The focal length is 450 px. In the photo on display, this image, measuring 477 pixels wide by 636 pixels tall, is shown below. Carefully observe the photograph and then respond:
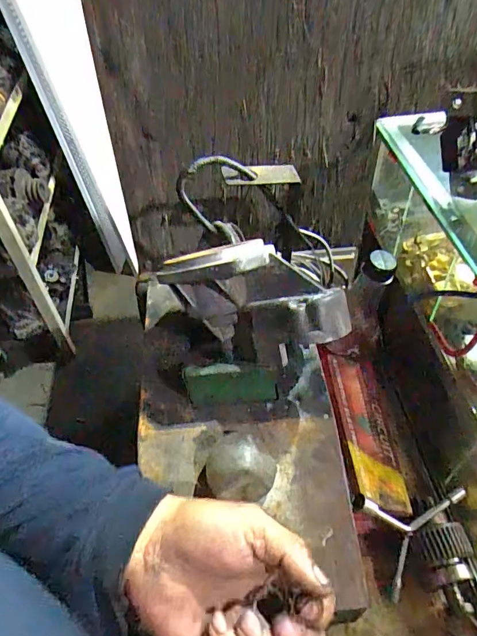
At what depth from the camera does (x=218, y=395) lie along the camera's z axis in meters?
0.423

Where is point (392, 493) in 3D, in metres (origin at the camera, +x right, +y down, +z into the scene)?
(0.145, 0.165, 0.419)

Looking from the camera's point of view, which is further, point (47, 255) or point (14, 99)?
point (47, 255)

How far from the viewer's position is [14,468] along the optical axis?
30.4 cm

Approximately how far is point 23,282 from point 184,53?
1.130m

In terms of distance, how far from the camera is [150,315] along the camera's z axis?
1.638ft

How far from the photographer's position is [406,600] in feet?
1.341

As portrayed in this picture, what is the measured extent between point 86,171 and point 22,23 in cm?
45.2

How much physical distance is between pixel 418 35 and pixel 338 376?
1.310ft

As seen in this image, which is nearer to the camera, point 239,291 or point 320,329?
point 320,329

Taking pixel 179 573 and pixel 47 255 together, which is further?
pixel 47 255

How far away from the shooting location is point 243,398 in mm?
422

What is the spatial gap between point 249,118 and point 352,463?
492mm

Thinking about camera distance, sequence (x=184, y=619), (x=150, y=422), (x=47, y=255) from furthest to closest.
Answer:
(x=47, y=255)
(x=150, y=422)
(x=184, y=619)

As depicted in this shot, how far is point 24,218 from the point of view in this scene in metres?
1.281

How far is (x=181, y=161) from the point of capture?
1.855 ft

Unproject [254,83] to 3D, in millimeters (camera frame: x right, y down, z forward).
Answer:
(18, -271, 516)

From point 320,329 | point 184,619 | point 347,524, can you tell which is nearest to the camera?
point 184,619

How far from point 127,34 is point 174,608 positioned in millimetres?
436

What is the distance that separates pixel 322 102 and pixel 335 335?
0.389m

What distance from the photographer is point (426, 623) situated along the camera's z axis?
0.404m

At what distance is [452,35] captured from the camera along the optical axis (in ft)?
1.756

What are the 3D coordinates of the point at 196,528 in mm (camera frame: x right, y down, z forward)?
(-27, 132, 280)
